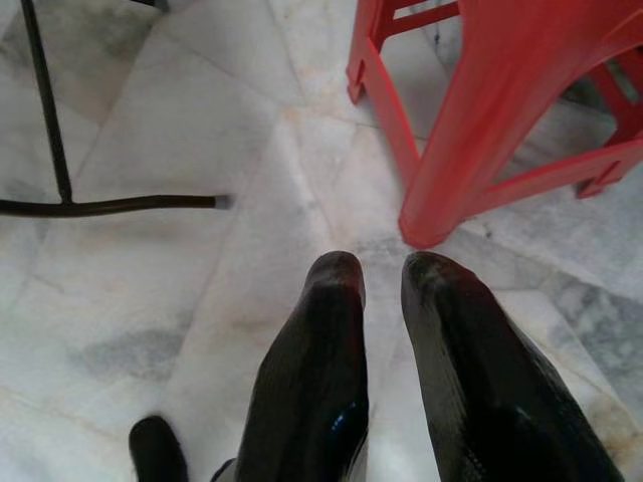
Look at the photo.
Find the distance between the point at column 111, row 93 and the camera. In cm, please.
83.7 cm
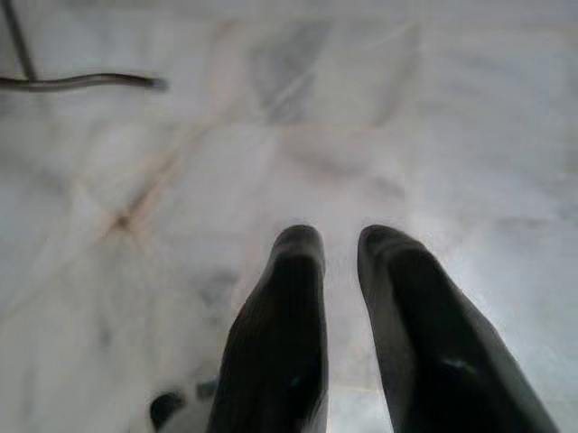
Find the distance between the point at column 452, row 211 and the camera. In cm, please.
66.8 cm
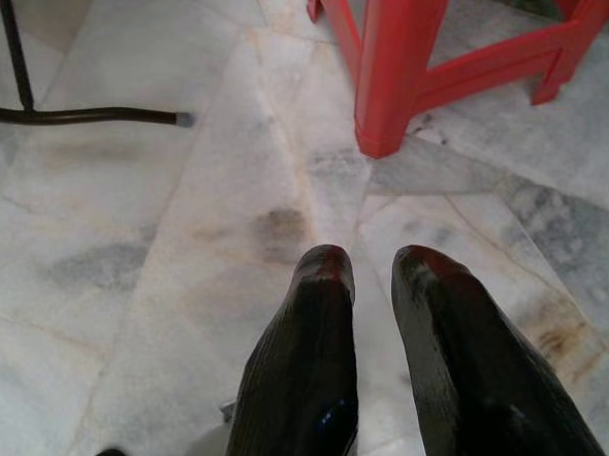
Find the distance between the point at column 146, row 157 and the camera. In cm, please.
76.8 cm
